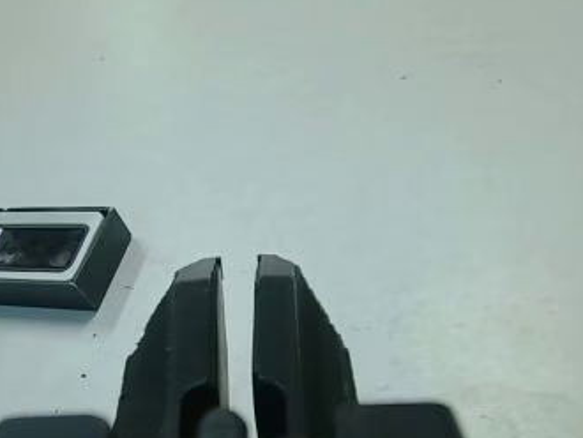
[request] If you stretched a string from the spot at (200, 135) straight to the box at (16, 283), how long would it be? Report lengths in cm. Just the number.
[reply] 13.5
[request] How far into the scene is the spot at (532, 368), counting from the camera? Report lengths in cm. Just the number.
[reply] 17.8
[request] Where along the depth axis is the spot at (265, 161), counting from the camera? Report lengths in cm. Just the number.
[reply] 28.4
